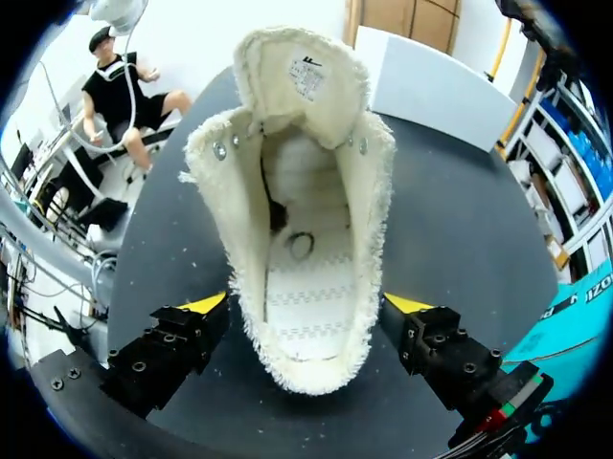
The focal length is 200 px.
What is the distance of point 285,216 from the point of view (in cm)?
16.4

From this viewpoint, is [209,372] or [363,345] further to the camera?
[209,372]

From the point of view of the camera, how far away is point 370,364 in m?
0.116

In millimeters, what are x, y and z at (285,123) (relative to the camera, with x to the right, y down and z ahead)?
(-16, -81, 144)

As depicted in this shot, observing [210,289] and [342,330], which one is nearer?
[342,330]

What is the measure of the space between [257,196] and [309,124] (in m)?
0.067

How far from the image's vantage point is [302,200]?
173 millimetres

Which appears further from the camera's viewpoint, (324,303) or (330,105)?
(324,303)

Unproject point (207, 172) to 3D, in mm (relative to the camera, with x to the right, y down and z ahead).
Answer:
(-45, -25, 82)

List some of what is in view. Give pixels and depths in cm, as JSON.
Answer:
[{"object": "shoe", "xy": [301, 190], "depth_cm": 17.9}]

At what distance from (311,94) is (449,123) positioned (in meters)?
0.317

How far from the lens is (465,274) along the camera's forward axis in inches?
5.94

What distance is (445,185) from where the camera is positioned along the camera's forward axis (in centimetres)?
21.1

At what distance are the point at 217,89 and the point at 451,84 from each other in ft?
1.508

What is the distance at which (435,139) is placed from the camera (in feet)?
0.874

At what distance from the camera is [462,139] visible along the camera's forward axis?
11.12 inches

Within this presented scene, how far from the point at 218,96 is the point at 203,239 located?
330mm

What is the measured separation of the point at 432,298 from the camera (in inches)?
5.55
